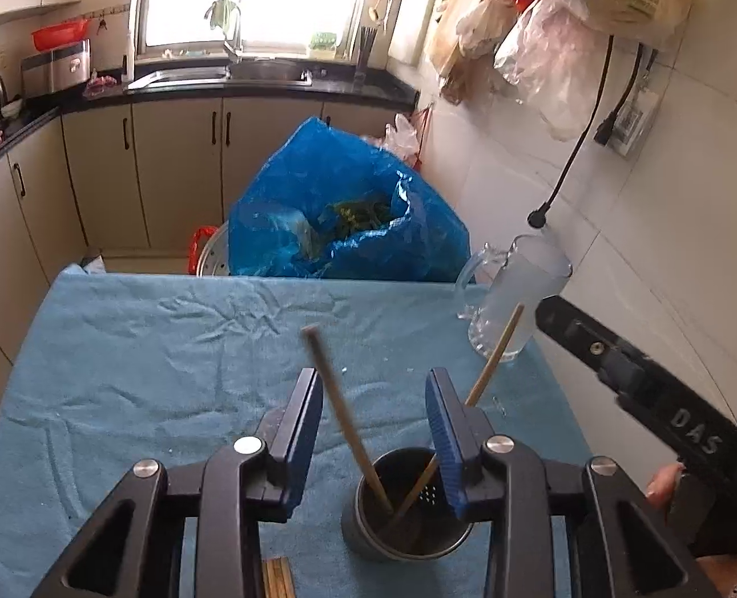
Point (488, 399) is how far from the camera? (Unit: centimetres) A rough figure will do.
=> about 38 centimetres
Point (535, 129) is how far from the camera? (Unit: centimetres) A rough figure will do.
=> about 58 centimetres
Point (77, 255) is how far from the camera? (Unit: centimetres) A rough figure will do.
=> about 119 centimetres
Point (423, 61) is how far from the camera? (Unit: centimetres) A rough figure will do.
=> about 107 centimetres
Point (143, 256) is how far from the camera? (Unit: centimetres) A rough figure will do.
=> about 138 centimetres
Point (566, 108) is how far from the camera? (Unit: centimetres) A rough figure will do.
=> about 44 centimetres
